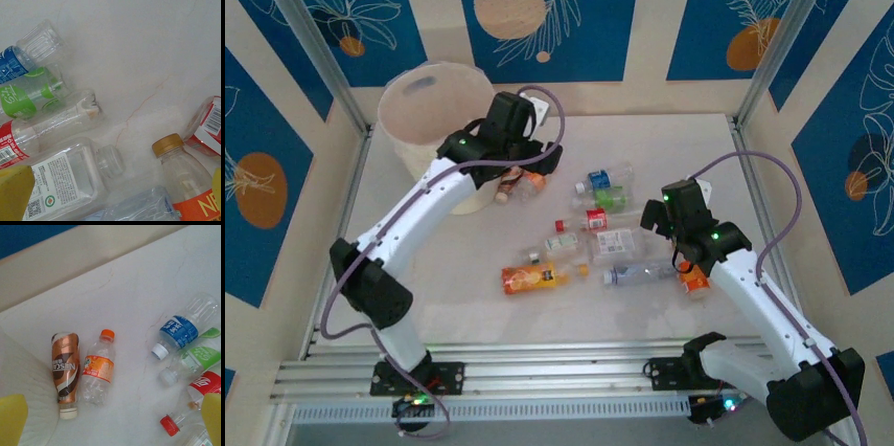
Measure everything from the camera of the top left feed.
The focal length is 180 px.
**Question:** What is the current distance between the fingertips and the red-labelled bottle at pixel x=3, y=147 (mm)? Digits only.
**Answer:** 206

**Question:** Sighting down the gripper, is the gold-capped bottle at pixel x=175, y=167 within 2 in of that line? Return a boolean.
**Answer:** False

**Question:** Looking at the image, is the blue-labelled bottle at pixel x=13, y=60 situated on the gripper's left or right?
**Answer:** left

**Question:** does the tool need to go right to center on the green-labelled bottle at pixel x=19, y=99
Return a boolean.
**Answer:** False

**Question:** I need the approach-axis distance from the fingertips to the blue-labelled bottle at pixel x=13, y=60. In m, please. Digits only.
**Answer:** 0.202

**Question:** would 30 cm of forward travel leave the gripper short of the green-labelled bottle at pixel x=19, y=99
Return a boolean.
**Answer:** False

